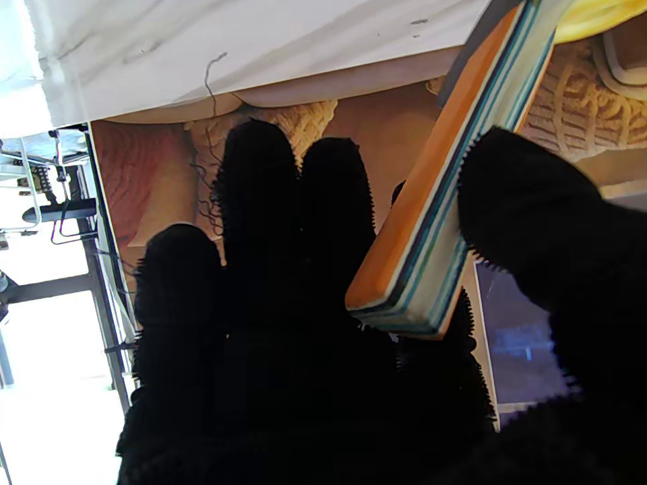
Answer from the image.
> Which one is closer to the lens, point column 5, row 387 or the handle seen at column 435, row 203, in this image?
The handle seen at column 435, row 203.
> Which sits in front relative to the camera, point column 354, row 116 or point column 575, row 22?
Point column 575, row 22.
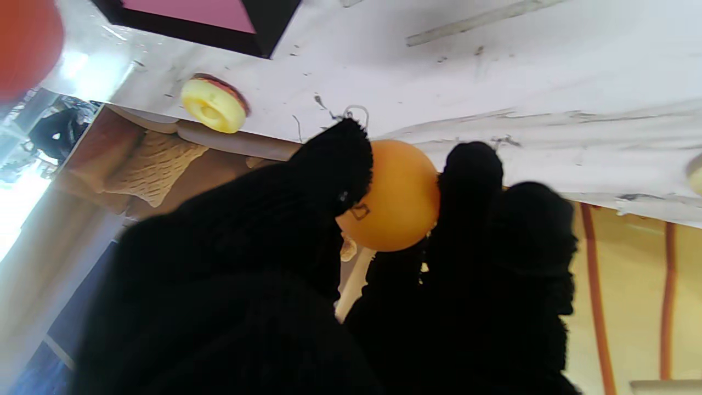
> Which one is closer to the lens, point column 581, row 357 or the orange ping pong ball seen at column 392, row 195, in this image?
The orange ping pong ball seen at column 392, row 195.
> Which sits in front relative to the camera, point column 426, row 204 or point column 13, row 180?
Point column 426, row 204.
